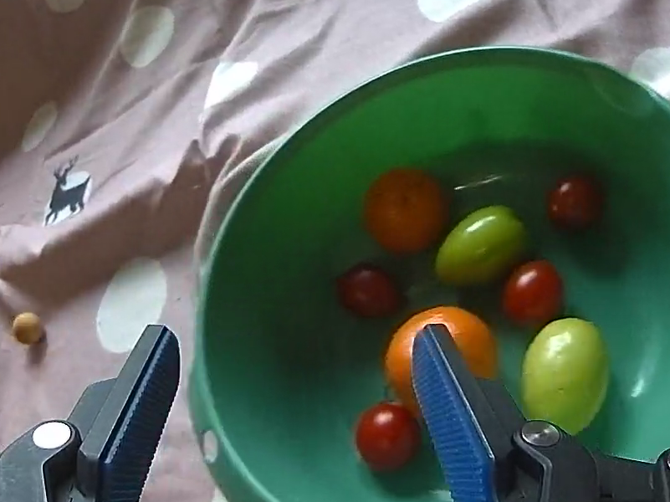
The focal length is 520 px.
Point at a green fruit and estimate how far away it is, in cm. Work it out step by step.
Location: (480, 248)
Opposite edges: (446, 283), (515, 214)
Size in pixels = sqrt((515 - 446)^2 + (283 - 214)^2) = 98 px
Actual size: about 4.4 cm
Distance from the camera = focal length * actual size / size in pixels = 520 * 4.4 / 98 = 23.3 cm
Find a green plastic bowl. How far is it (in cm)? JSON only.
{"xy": [285, 373], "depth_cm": 22.7}
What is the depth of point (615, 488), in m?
0.064
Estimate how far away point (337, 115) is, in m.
0.241
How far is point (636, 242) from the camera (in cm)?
19.4
